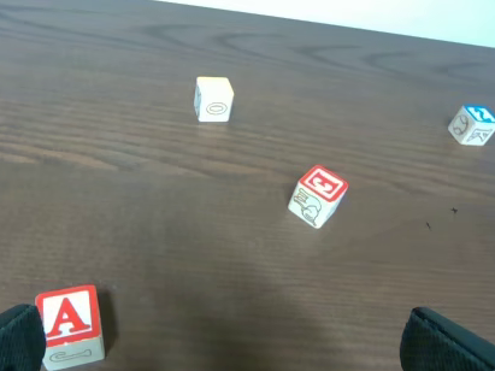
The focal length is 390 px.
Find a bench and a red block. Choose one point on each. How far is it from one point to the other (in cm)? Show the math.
Bench: pixel (192, 248), depth ~ 27.2 cm
Red block: pixel (318, 196), depth ~ 28.3 cm
Gap across the image ~ 9.7 cm
Depth gap = 28.3 - 27.2 = 1.1 cm
Total distance = sqrt(gap across the image**2 + depth gap**2) = sqrt(9.7**2 + 1.1**2) = 9.8 cm
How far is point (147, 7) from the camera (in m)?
0.53
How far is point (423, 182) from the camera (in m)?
0.36
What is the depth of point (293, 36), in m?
0.54
